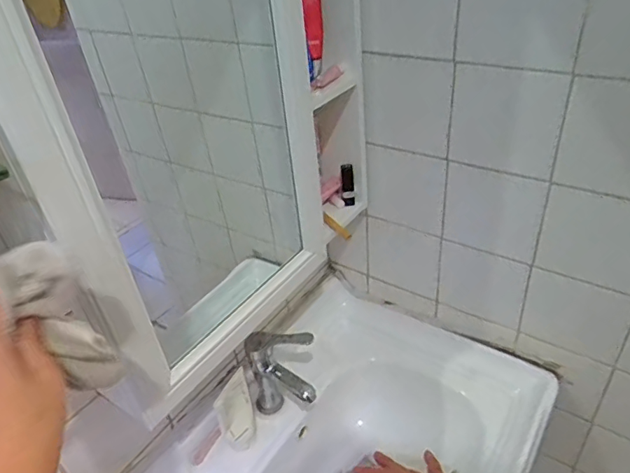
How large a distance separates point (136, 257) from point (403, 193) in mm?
1919

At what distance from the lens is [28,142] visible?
36.0cm

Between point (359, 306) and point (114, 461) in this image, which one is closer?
point (114, 461)

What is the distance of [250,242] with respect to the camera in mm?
1246

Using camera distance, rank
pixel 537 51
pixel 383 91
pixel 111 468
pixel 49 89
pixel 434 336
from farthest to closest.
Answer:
pixel 434 336, pixel 383 91, pixel 111 468, pixel 537 51, pixel 49 89

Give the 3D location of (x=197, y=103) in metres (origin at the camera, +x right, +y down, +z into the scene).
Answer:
(-0.265, -0.298, 1.098)

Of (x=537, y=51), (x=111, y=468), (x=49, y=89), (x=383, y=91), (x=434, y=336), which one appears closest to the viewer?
(x=49, y=89)

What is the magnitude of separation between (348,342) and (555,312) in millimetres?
375

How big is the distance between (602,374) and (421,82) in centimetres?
57.6

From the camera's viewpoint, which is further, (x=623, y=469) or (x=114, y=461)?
(x=623, y=469)

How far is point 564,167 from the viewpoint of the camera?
71.7cm

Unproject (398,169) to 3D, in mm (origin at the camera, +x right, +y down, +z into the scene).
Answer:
(150, -120, 876)

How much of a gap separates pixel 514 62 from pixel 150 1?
741 millimetres

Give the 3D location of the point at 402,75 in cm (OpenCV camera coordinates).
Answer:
(14.3, -26.5, 80.4)

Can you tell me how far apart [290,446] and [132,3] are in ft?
3.178

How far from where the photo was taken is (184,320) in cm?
115.7

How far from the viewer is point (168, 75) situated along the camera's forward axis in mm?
1109

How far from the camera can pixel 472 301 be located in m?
0.922

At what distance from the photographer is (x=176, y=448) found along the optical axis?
0.803m

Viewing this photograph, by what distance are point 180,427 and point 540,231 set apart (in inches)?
25.88

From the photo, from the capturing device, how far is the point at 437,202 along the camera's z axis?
85.5cm

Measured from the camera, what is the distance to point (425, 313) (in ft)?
3.323

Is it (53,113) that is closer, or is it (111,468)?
(53,113)
